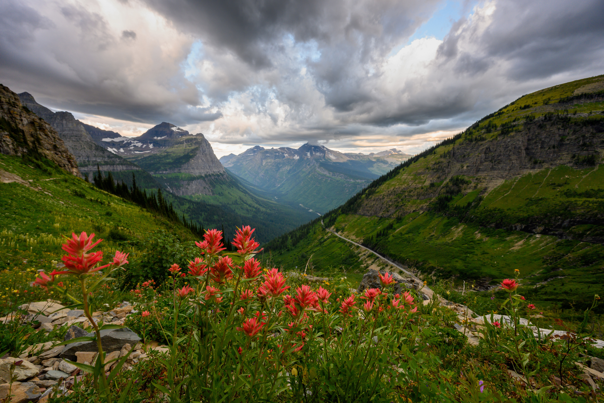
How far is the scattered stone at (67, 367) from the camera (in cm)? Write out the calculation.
Edge pixels: (59, 362), (75, 370)
Actual span ≈ 36.1 cm
Apparent span = √((75 - 59)² + (370 - 362)²) = 18 px
Focal length ≈ 210 px
Depth = focal length × actual span / apparent span = 210 × 36.1 / 18 = 421.2 cm
